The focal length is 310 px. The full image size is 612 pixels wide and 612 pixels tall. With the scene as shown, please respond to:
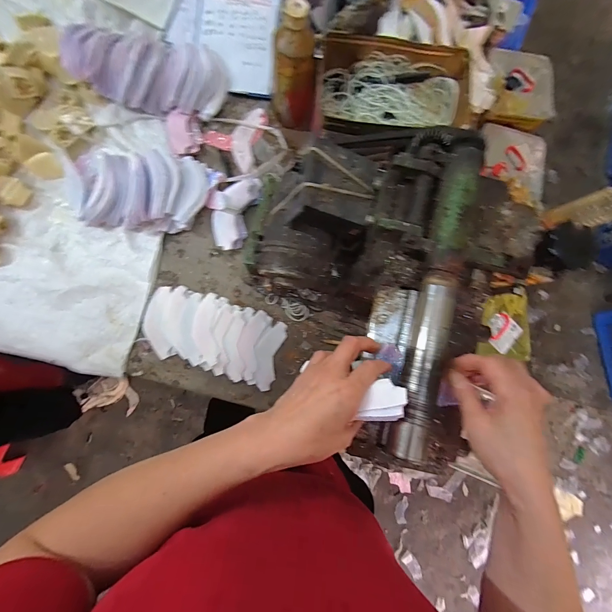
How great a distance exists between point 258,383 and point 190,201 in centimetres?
32.6

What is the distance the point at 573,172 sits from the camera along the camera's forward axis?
1391mm

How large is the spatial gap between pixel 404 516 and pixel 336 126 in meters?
1.377

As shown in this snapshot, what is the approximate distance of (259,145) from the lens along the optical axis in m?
0.566

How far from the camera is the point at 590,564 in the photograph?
132.2 cm

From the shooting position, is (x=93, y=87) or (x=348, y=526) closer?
(x=348, y=526)

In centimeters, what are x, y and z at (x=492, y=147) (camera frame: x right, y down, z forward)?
(63.5, -54.1, 104.3)

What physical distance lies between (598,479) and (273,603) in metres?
1.845

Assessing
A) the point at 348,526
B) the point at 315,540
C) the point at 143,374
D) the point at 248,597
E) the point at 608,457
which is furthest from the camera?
the point at 608,457

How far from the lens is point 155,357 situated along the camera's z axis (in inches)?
20.18

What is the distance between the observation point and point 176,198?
0.500 metres

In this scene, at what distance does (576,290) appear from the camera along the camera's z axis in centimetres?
134.6

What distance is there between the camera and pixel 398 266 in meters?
0.334

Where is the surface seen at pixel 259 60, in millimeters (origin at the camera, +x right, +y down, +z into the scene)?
(-86, -455, 567)

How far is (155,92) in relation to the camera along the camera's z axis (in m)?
0.529

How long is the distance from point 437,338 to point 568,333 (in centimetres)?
148.9

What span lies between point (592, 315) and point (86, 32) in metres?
1.958

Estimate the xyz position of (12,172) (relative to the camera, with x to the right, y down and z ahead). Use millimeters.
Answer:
(-498, -227, 519)

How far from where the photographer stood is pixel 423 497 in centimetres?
124.6

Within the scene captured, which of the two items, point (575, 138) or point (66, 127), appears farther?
point (575, 138)

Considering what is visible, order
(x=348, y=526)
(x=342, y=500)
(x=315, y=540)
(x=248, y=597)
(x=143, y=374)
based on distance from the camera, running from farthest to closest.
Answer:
(x=143, y=374), (x=342, y=500), (x=348, y=526), (x=315, y=540), (x=248, y=597)

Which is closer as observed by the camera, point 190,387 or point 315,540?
point 315,540

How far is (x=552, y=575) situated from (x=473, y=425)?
0.110m
